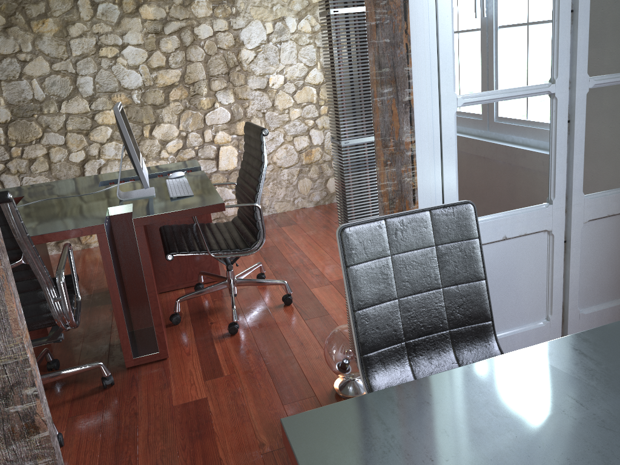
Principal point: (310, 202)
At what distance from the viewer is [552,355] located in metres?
1.22

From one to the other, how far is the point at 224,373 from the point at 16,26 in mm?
3079

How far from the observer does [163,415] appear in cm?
221

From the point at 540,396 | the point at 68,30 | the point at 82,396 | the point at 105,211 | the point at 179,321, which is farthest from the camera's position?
the point at 68,30

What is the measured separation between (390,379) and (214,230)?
1.81 meters

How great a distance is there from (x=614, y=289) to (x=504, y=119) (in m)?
0.96

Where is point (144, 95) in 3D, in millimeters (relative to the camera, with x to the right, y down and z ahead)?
(-1329, -860, 4304)

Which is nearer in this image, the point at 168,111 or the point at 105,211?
the point at 105,211

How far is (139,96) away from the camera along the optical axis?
4.29 meters

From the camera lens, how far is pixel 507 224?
6.55 feet

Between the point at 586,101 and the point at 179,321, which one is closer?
the point at 586,101

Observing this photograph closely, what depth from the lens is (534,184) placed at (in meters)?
2.01

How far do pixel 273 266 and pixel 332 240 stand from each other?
585 millimetres

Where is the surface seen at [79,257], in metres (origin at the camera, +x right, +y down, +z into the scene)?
(-1.82, 0.43, 4.23)

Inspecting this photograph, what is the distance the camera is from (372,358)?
147cm

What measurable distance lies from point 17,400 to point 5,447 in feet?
0.55

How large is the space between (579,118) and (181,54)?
3.21 m

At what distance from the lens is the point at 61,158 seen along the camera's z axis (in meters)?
4.23

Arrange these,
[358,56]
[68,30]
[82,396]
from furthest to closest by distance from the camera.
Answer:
1. [68,30]
2. [82,396]
3. [358,56]

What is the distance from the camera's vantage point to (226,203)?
469cm

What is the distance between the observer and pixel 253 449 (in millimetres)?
1967

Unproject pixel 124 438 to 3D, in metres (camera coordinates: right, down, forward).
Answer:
(-0.73, 0.92, 2.10)

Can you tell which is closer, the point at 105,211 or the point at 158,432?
the point at 158,432
